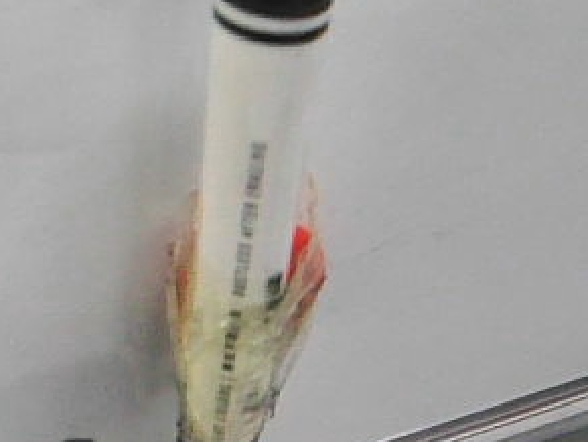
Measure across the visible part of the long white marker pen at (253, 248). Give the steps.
Actual span ≈ 1.6 cm
Edge pixels: (194, 242), (292, 253)
Span in pixels = √((292 − 194)² + (253 − 242)²) = 99 px
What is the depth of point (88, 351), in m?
0.188
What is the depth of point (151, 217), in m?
0.173
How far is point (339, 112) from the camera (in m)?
0.174
